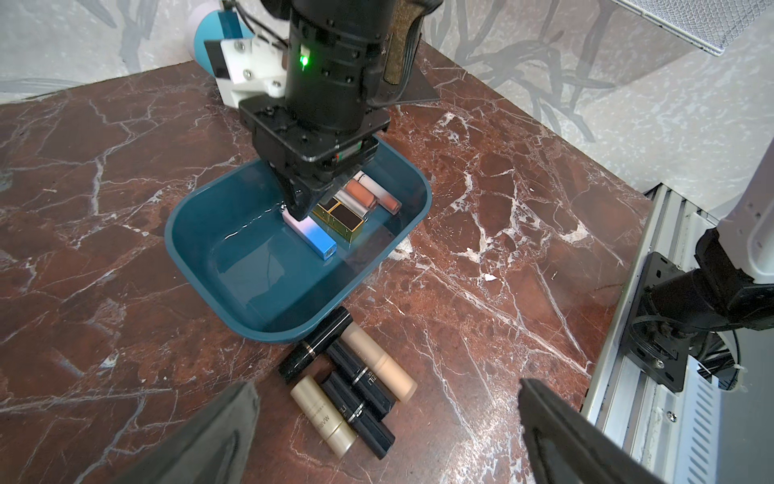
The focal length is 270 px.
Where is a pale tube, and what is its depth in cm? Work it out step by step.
Location: (375, 357)
Edges: (346, 328), (411, 395)
Size in the image = sqrt((411 - 346)^2 + (395 - 328)^2) = 93 px
Actual size ≈ 8.3 cm
Depth = focal length * actual size / size in the image = 270 * 8.3 / 93 = 24.1 cm
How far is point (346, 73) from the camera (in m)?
0.16
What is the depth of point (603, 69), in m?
0.53
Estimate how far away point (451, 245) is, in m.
0.37
